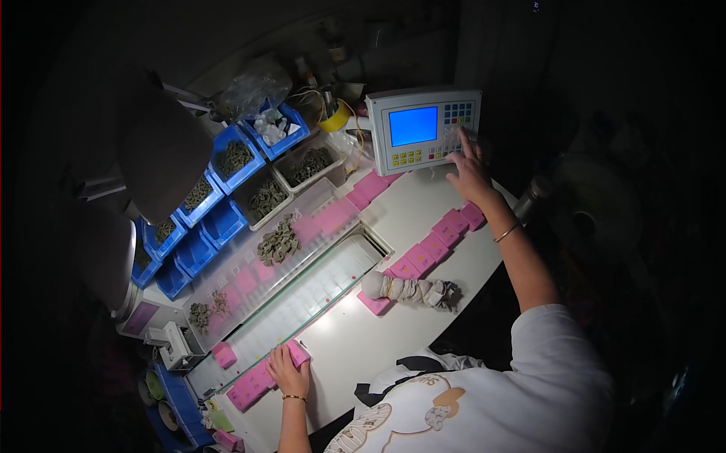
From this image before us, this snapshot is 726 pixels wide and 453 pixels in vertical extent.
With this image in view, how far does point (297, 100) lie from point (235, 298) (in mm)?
662

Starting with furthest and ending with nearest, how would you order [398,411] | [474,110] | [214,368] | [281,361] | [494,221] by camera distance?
[214,368]
[281,361]
[474,110]
[494,221]
[398,411]

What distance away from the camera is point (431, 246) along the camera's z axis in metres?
0.611

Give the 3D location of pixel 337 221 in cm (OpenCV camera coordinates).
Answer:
(-8.5, -1.7, 69.1)

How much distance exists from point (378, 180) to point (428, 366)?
0.566 m

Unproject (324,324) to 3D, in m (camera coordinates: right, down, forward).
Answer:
(-0.197, 0.465, 1.022)

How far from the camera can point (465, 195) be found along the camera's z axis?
42.2 centimetres

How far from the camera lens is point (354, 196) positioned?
2.404ft

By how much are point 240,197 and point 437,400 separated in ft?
2.602

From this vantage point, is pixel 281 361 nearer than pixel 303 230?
Yes

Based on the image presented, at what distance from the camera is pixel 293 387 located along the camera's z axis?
430mm

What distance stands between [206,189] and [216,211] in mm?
199

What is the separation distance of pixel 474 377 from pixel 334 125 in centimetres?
65.7

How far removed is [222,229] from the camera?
0.620m

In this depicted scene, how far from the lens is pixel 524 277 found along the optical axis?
298 millimetres

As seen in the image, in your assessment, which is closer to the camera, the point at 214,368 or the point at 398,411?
the point at 398,411

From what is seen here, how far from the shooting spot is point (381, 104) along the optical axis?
1.298ft

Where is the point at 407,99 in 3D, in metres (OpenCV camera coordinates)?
(0.081, -0.246, 0.395)

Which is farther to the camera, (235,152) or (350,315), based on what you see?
(350,315)

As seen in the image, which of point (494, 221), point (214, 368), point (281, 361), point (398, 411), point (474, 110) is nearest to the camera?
point (398, 411)

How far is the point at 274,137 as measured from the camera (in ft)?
1.660

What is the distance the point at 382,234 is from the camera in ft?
2.255

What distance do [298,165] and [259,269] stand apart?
36.3 centimetres
